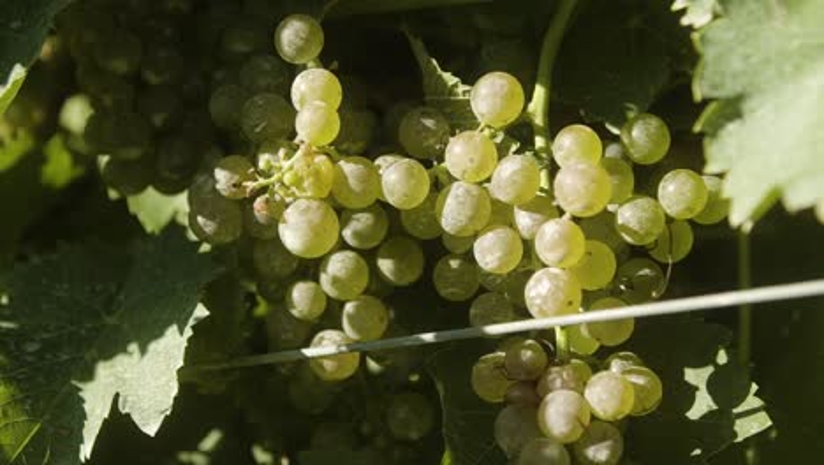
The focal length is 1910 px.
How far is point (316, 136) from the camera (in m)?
0.478
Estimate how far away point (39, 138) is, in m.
0.631
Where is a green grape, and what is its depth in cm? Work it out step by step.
Position in the image: (309, 228)
Edges: (280, 235), (338, 222)
Size in the image = sqrt((338 - 280)^2 + (235 - 222)^2) = 59 px
True size ≈ 1.5 cm
Distance from the camera = focal length * true size / size in the image = 1910 * 1.5 / 59 = 48.6 cm
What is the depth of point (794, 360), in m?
0.534
